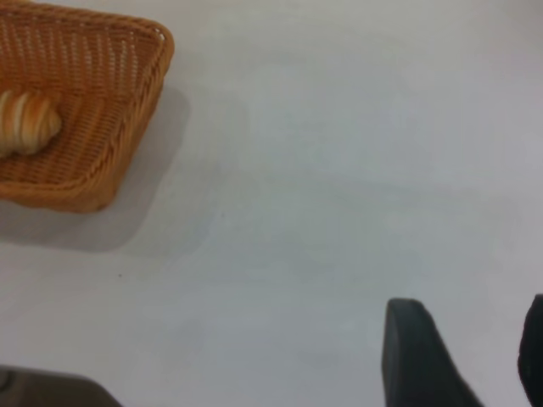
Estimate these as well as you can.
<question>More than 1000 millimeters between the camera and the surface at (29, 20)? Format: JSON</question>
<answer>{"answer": false}</answer>
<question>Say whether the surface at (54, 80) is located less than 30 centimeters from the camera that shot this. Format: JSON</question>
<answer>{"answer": false}</answer>
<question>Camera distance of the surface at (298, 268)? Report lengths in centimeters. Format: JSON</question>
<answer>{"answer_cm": 44.7}</answer>
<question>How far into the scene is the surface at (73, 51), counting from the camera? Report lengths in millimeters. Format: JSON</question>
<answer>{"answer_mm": 505}</answer>
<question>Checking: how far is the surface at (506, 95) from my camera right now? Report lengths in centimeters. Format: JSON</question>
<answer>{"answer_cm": 55.2}</answer>
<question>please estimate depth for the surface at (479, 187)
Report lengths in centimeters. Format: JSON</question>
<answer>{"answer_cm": 49.2}</answer>
